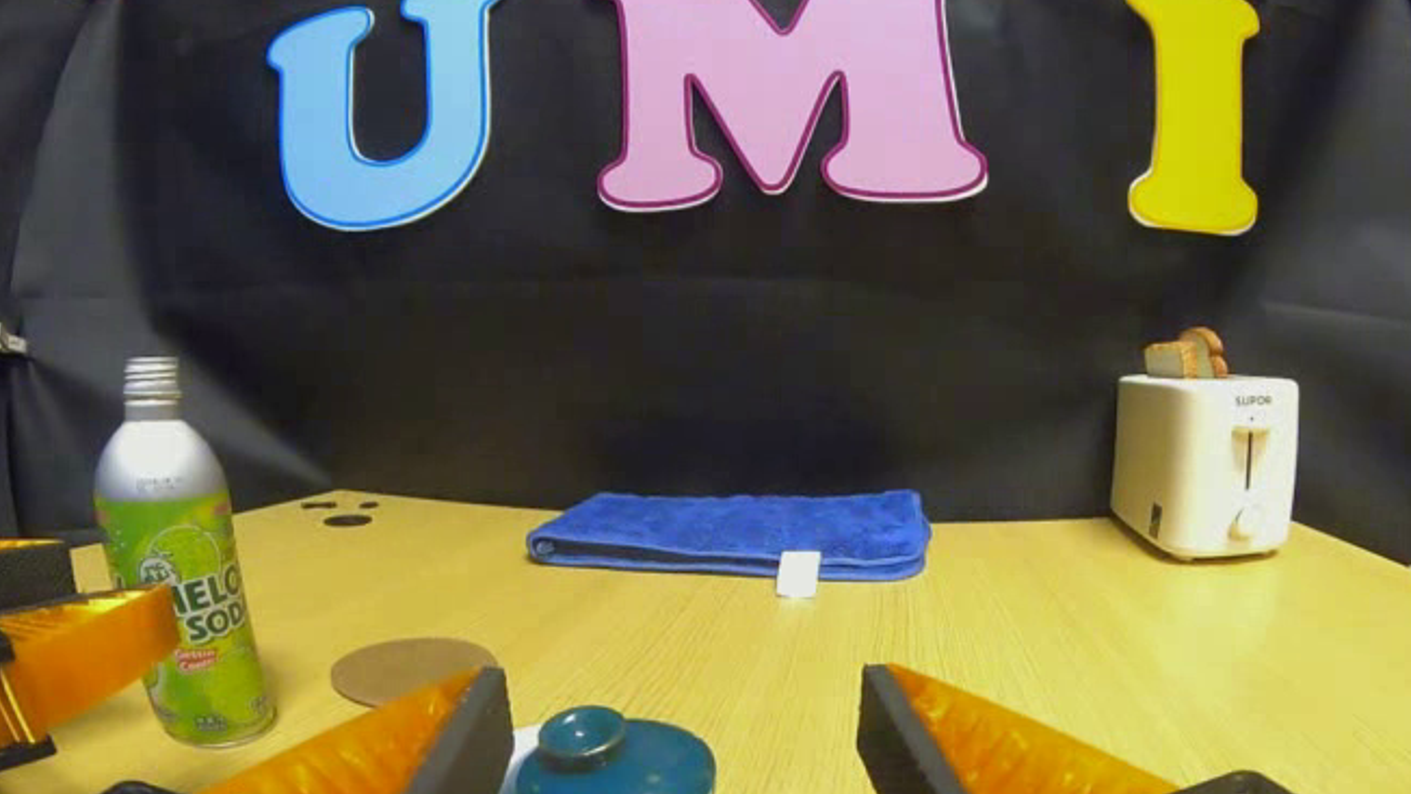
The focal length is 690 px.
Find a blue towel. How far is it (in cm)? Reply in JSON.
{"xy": [615, 533], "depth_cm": 64.4}
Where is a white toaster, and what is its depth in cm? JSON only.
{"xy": [1202, 468], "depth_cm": 43.4}
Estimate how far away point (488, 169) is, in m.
0.736
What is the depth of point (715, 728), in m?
0.302
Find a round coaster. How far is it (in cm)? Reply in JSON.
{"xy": [392, 667], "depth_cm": 35.8}
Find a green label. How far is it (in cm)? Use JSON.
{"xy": [172, 537], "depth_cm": 22.3}
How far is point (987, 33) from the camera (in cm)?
55.0
